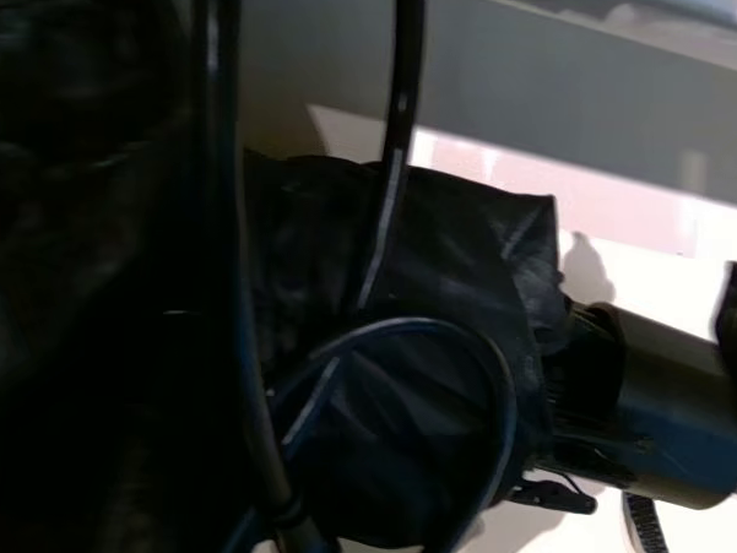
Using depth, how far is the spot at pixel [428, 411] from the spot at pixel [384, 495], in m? That's roughly 0.018 meters.
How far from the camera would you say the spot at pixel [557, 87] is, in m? I'd say 0.170 meters.
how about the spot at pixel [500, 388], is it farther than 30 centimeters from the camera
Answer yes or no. no
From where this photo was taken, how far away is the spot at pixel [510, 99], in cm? Somewhere near 16.9 centimeters.
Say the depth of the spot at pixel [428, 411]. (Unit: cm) It's about 13.7 centimeters away.
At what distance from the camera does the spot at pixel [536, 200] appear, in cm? Maybe 14.3 centimeters.
